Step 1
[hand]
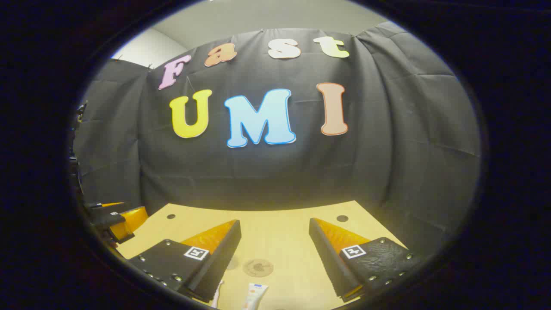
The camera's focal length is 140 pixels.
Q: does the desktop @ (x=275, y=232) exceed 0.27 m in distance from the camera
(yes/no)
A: yes
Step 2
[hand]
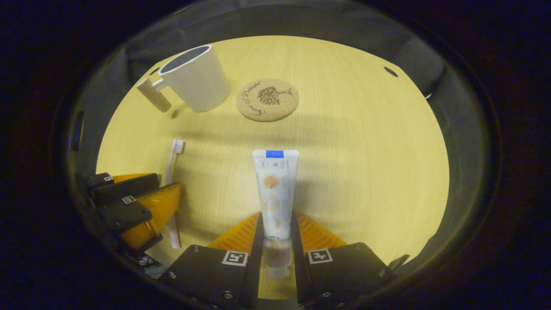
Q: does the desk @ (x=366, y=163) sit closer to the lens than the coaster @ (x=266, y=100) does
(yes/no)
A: yes
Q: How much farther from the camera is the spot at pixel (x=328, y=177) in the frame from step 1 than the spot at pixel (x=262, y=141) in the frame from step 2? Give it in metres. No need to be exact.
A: 0.54 m
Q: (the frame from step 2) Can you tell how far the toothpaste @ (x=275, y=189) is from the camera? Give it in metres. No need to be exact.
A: around 0.11 m
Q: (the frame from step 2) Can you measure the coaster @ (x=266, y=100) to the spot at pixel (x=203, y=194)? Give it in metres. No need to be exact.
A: around 0.18 m
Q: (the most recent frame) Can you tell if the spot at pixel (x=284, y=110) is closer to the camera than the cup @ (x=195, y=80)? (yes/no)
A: no
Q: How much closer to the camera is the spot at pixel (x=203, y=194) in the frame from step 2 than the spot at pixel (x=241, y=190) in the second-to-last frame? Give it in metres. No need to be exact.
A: 0.55 m
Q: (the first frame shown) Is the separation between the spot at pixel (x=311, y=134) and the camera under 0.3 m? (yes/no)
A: no
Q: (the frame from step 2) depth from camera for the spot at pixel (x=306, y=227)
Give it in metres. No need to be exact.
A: around 0.11 m
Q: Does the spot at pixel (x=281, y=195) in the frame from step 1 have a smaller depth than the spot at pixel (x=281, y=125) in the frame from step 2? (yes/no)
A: no
